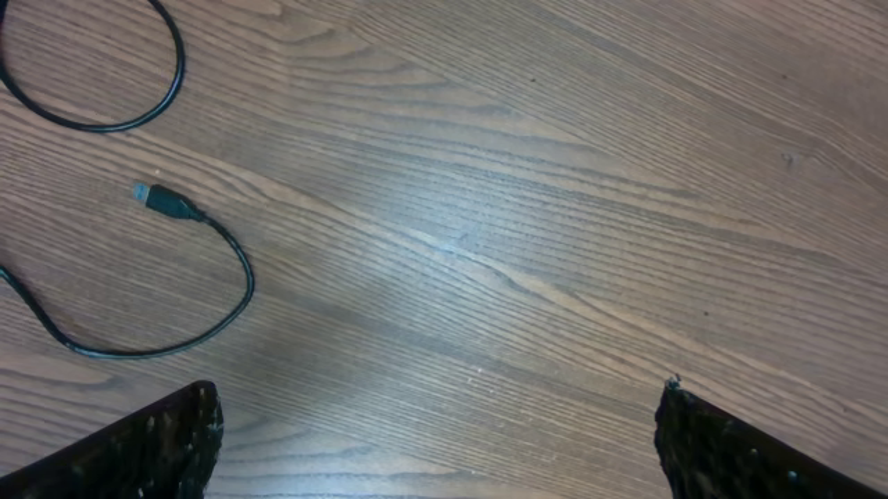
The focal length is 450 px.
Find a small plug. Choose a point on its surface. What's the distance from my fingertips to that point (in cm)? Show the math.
Where the fingertips would meet: pixel (440, 409), depth ~ 9.5 cm
Small plug: pixel (161, 200), depth ~ 29.7 cm
Ahead = object depth - fingertip depth = 29.7 - 9.5 = 20.2 cm
Right of the fingertips ~ -18.7 cm
Down from the fingertips ~ -6.7 cm
Total distance = sqrt(ahead**2 + right**2 + down**2) = sqrt(20.2**2 + (-18.7)**2 + (-6.7)**2) = 28.3 cm
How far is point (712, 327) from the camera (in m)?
0.399
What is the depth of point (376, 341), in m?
0.337
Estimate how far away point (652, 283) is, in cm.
38.7
